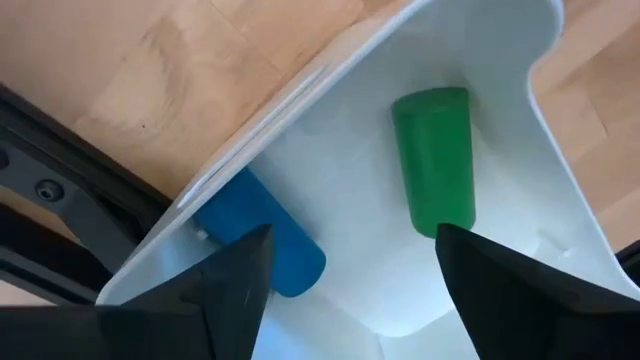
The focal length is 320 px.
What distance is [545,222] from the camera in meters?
0.182

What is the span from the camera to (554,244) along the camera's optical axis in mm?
182

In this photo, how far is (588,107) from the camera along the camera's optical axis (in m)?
0.159

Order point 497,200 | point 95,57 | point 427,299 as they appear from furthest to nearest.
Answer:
1. point 427,299
2. point 497,200
3. point 95,57

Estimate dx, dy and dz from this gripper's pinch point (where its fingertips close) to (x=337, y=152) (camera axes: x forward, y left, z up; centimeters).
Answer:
(4.8, 0.3, 3.4)

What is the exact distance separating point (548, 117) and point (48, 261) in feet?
0.817

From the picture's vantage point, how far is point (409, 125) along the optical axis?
13.4 centimetres

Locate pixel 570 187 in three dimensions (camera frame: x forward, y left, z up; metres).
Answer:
(0.114, -0.088, -0.001)

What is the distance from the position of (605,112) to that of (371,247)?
0.453ft

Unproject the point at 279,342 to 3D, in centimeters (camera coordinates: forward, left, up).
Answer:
(15.1, 2.0, -7.5)

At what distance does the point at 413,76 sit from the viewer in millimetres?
143

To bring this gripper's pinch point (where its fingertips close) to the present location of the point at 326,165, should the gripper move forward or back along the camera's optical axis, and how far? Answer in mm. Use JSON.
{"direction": "forward", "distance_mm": 50}

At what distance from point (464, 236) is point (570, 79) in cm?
11.7

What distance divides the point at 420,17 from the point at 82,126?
0.496 ft

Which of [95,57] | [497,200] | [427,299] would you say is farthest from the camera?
[427,299]

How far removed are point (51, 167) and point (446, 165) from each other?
156mm

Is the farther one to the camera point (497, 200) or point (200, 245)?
point (497, 200)

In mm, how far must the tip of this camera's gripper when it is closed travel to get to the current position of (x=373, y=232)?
76

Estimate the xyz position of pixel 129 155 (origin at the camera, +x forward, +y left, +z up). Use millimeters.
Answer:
(148, 89, 13)

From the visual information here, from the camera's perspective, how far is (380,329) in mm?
219

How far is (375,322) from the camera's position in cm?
21.7

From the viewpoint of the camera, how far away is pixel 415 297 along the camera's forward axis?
211 millimetres

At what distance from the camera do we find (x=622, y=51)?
147mm

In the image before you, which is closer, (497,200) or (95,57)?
(95,57)

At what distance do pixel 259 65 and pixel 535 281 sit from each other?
0.120m

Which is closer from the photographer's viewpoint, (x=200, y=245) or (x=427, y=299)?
(x=200, y=245)

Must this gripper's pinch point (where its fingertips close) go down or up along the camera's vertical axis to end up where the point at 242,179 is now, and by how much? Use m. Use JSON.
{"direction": "up", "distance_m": 0.021}
